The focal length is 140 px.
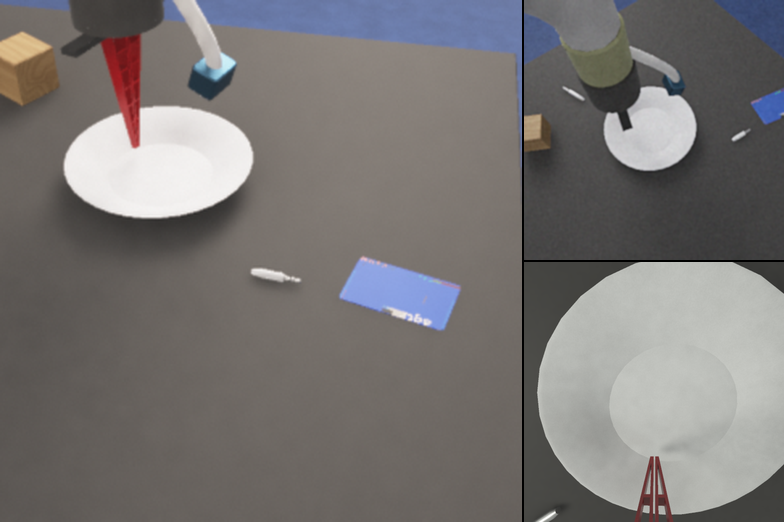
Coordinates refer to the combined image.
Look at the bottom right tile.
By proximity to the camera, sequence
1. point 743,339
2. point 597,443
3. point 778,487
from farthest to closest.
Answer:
point 778,487, point 597,443, point 743,339

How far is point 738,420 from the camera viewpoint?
109 mm

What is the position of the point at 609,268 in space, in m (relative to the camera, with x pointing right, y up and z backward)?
(-0.026, 0.072, -0.082)

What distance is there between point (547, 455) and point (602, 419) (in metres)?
0.07

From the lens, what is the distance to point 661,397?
0.10 meters

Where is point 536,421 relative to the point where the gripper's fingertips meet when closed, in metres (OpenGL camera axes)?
(-0.094, 0.029, -0.002)

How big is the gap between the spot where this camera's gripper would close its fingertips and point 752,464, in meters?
0.08

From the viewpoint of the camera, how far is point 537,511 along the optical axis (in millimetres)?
144

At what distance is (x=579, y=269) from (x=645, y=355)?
2.44 inches

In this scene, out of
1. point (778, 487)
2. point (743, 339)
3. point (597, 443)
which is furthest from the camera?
point (778, 487)

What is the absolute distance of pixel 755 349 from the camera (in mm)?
86

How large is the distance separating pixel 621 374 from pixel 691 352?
5.1cm

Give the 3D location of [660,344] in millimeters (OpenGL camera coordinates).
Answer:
(4, 31, -92)

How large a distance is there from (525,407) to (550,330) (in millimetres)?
63

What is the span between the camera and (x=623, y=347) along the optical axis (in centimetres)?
8.8

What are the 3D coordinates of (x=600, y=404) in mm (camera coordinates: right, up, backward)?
(-39, -9, -101)

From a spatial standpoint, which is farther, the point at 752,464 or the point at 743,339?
the point at 752,464

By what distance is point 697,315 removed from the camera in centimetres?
8.0

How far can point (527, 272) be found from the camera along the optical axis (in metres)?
0.08

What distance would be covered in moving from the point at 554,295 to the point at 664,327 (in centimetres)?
7.0

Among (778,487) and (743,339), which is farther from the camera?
(778,487)

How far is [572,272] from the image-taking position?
3.25 inches

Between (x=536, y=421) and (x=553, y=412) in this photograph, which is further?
(x=536, y=421)

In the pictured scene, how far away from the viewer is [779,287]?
0.09 metres

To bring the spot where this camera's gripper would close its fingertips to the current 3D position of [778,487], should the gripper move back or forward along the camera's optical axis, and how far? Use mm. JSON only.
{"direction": "forward", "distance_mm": 29}

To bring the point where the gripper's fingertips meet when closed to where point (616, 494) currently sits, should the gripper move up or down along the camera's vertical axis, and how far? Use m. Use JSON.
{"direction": "down", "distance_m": 0.029}

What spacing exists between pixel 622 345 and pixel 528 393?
3.23 inches
